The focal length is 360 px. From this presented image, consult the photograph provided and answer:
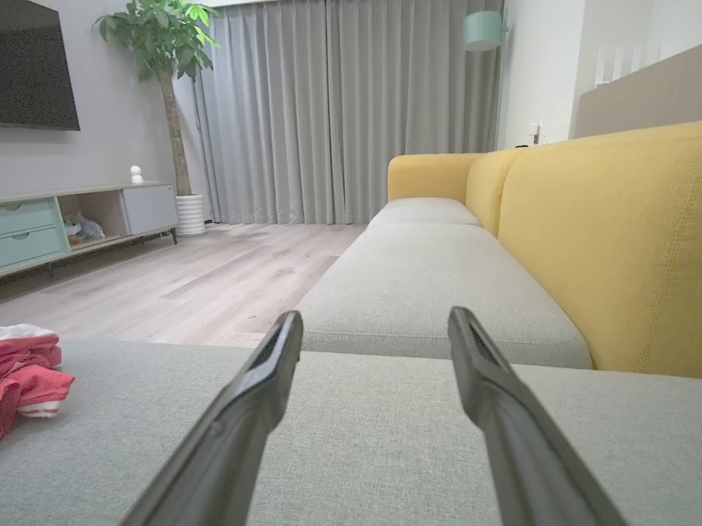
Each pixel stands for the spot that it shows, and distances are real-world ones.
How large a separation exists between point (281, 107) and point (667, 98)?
3322 mm

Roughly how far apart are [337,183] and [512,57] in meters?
1.848

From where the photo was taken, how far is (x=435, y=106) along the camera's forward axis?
3.432m

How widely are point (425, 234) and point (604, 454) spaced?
3.512ft

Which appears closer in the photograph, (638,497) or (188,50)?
(638,497)

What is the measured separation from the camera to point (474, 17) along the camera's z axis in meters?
2.735

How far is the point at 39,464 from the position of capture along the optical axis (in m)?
0.297

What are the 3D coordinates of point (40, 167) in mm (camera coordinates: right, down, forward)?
(-1918, -589, 2329)

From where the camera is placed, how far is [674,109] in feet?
2.954

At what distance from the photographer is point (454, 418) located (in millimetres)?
329

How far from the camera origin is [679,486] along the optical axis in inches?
9.52

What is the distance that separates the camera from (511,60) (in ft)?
9.264

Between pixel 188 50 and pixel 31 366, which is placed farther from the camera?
pixel 188 50

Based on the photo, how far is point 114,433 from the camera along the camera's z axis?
33.0cm

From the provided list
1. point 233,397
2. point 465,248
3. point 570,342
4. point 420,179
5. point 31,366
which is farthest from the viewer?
point 420,179

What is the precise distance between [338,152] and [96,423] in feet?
11.702

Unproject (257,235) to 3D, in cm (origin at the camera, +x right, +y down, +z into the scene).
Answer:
(-84.2, -24.2, 336.6)

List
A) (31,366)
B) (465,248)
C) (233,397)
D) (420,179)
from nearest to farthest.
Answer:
1. (233,397)
2. (31,366)
3. (465,248)
4. (420,179)

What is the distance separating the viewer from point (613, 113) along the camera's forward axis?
1241 millimetres

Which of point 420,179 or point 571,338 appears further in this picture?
point 420,179

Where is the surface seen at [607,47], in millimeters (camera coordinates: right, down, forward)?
(1051, -889, 1462)

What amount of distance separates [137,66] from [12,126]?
1.316m

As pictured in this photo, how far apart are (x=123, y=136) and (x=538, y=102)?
2989mm
